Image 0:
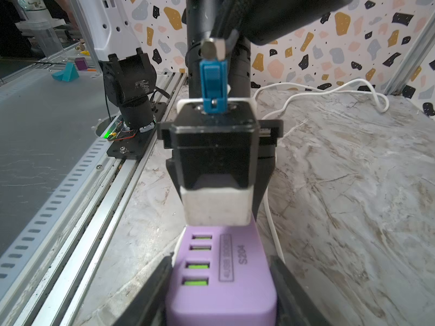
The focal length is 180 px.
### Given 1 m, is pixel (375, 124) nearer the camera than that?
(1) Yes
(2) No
1

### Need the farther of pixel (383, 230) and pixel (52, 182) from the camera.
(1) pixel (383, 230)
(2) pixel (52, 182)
2

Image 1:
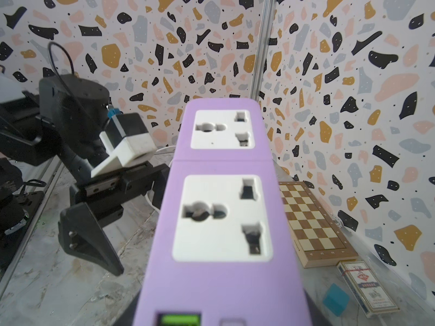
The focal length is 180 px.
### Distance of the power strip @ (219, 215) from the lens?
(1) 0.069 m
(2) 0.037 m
1

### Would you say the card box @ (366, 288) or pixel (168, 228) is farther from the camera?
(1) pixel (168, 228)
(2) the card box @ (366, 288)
2

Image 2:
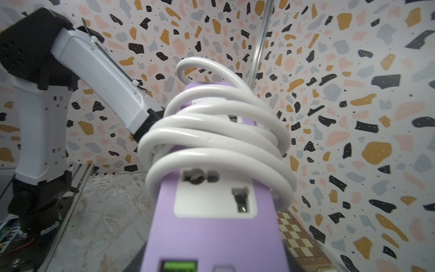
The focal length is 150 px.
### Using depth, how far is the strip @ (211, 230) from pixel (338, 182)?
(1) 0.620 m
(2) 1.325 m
1

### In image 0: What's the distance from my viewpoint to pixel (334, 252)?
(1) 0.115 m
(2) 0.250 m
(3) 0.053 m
2

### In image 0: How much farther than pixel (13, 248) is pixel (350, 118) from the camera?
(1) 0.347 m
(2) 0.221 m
2

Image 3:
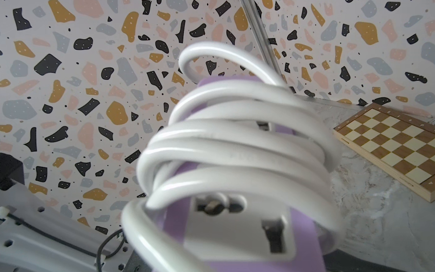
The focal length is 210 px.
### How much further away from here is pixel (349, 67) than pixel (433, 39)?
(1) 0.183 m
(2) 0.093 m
1

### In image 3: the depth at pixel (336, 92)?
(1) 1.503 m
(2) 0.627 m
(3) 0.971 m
2

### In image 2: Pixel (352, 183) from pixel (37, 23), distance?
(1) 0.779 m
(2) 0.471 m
1

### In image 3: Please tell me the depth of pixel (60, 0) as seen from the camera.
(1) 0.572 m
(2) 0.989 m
1

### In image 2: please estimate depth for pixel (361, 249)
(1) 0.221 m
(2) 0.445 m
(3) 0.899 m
2

